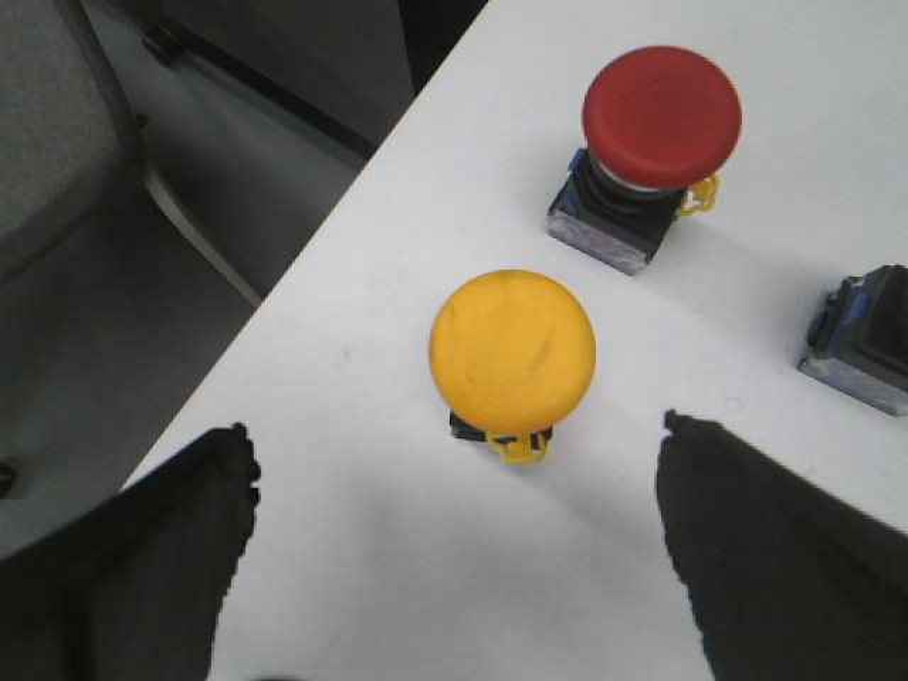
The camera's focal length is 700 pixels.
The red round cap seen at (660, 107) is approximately 38mm in width.
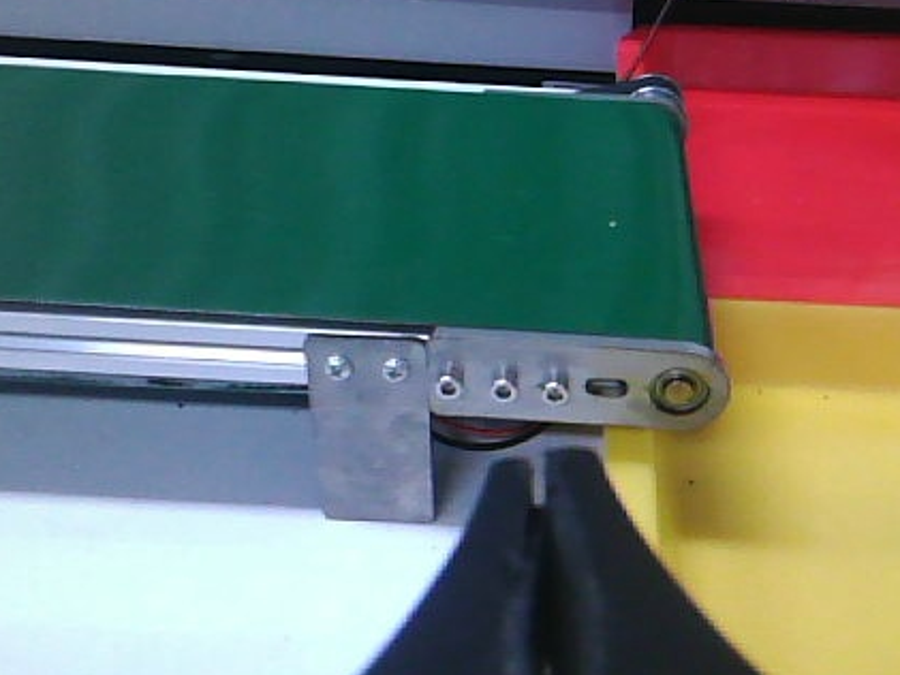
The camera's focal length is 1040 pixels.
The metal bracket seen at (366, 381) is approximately 33mm in width.
